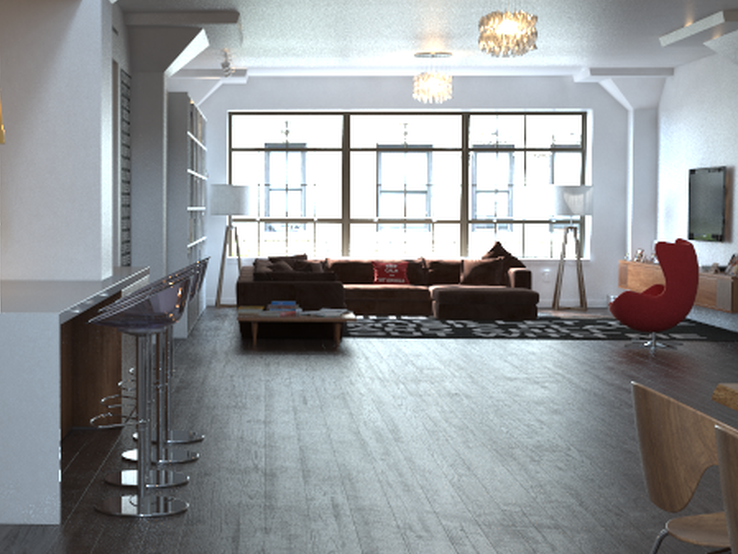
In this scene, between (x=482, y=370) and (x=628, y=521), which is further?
(x=482, y=370)

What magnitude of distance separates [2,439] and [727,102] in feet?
39.5

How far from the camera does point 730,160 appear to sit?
1615 centimetres

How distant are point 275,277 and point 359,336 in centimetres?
102

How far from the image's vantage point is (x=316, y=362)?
12159mm

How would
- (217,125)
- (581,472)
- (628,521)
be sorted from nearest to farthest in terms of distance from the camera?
(628,521)
(581,472)
(217,125)

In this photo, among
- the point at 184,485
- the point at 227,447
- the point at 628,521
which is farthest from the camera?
the point at 227,447

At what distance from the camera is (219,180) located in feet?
62.4

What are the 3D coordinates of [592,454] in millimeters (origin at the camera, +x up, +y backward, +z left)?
(-930, -7825, -1157)

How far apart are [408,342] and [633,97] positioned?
6.34 m

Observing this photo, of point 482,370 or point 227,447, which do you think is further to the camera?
point 482,370

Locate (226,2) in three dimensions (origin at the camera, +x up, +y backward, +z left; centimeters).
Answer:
(229, -1210, 119)

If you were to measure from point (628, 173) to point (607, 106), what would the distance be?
91cm

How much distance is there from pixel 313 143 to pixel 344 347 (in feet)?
21.2

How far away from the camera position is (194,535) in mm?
5682

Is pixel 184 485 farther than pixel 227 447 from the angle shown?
No

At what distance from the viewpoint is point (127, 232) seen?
42.6 feet

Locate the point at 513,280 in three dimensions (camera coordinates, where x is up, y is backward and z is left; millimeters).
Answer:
(-41, -17700, -1698)

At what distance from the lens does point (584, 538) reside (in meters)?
5.83

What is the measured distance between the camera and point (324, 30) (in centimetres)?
1412

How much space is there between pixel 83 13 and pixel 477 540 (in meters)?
4.14

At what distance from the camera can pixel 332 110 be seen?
19.3 metres

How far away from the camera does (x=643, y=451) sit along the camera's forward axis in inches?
154
